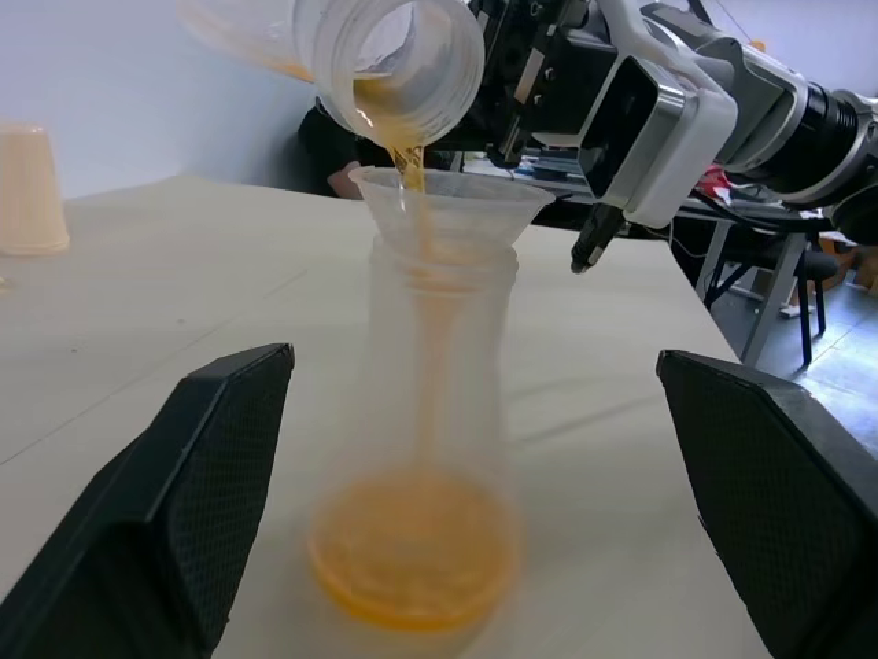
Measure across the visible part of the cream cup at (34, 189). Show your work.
Real size ≈ 11.7 cm
Edge pixels: (34, 125), (34, 256)
Size in pixels = 256 - 125 = 131 px
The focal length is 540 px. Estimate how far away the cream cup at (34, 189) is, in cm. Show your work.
Depth = focal length * real size / size in pixels = 540 * 11.7 / 131 = 48.2 cm
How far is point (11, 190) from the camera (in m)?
0.47
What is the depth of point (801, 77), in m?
0.27
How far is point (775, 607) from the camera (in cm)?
6.8
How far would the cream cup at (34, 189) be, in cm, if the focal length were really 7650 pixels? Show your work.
Depth = focal length * real size / size in pixels = 7650 * 11.7 / 131 = 683.2 cm
